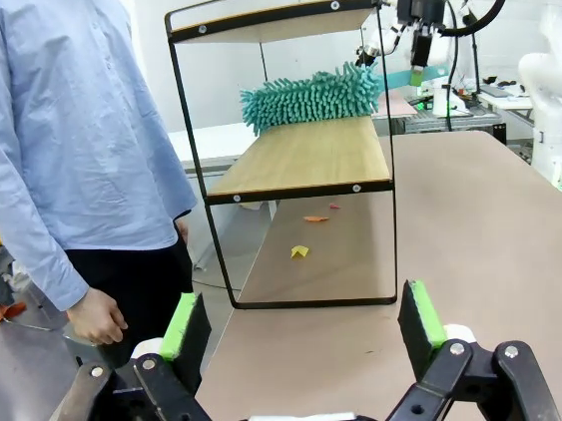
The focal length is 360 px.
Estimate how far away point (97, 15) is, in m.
0.557
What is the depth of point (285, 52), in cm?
335.0
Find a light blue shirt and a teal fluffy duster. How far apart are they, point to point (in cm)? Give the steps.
Light blue shirt: at (78, 171), depth ≈ 51.6 cm
Teal fluffy duster: at (326, 96), depth ≈ 63.1 cm
Offset in the image plane ≈ 43.4 cm
Depth offset = 63.1 − 51.6 = 11.5 cm
Straight-line distance = √(offset in the image plane² + depth offset²) = √(43.4² + 11.5²) = 44.9 cm
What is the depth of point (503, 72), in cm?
307.1
